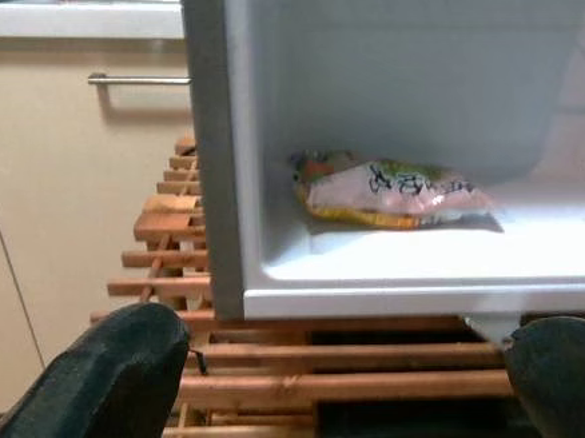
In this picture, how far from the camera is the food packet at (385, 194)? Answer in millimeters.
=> 432 millimeters
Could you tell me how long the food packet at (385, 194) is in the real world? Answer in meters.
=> 0.164 meters
